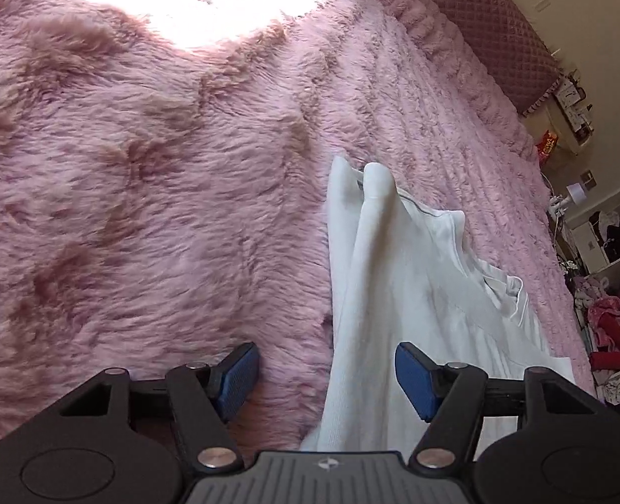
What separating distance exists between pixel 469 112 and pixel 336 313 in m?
1.255

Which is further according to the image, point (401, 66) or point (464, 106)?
point (464, 106)

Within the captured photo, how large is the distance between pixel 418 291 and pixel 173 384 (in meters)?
0.199

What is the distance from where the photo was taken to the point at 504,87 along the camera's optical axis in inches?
63.05

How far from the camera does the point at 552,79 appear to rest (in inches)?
60.69

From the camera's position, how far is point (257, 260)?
7.06 inches

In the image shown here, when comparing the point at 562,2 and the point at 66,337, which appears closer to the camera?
the point at 66,337

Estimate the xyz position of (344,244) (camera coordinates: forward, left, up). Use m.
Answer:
(0.210, -0.020, 0.005)

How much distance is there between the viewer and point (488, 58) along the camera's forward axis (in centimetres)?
152.0

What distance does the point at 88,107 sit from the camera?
0.464ft

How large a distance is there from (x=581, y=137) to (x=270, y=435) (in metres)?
2.446

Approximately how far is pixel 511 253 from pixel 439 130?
257mm

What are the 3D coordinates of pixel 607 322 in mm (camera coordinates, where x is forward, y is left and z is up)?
(1793, -1908, -447)

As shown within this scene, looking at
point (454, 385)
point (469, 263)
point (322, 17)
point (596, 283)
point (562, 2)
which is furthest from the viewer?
point (596, 283)

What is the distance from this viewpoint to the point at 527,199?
3.553ft

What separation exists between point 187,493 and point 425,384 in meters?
0.074

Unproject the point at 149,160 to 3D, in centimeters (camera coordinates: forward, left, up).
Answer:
(15.7, 7.5, 4.3)

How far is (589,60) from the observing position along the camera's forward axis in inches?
61.20

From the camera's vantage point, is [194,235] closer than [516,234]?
Yes

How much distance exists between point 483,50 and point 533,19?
0.524m

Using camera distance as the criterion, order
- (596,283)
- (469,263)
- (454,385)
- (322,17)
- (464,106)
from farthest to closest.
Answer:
(596,283)
(464,106)
(322,17)
(469,263)
(454,385)

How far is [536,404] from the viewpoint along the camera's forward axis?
0.220 feet

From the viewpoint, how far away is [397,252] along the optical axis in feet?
0.843
